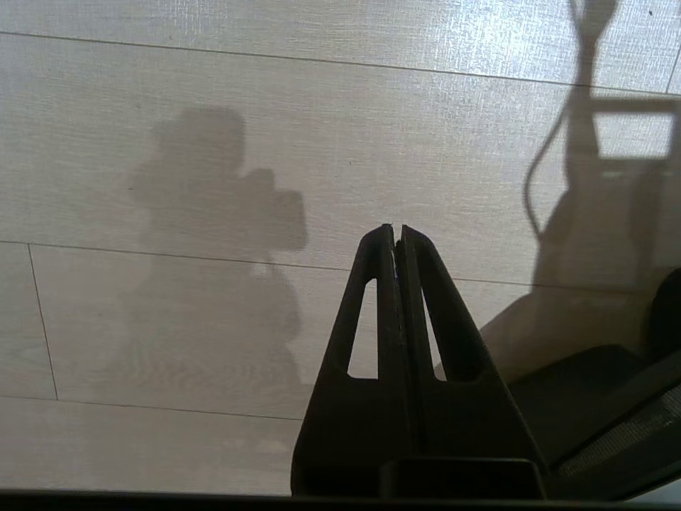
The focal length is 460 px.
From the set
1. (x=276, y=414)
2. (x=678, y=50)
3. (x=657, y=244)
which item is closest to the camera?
(x=678, y=50)

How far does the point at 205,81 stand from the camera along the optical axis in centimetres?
41.6

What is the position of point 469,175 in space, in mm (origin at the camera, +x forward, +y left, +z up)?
(437, -123, 76)

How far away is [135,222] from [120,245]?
1.25 inches

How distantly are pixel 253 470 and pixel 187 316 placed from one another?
22.6cm

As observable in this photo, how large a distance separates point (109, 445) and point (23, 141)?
0.369 meters

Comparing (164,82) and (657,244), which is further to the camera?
(657,244)

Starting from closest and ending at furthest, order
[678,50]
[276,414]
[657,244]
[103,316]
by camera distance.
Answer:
[678,50]
[657,244]
[103,316]
[276,414]

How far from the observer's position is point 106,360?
0.530m

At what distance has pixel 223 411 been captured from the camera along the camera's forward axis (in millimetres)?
548

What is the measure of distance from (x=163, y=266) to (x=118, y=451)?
270 mm

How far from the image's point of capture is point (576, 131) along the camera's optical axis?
41.9cm

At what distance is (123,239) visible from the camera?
0.473m

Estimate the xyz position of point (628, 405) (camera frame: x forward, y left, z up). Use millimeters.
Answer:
(305, -197, -102)

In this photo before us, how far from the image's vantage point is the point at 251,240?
468mm

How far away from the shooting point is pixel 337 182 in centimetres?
44.3

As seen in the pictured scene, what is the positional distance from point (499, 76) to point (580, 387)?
0.310m

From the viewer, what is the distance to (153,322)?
50.8cm

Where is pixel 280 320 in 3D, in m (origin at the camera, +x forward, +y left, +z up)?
(0.500, 0.064, -0.070)

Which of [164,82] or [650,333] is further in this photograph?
[650,333]

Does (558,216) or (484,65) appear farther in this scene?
(558,216)

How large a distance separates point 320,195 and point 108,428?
0.395 meters

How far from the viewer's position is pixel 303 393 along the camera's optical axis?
0.532 m
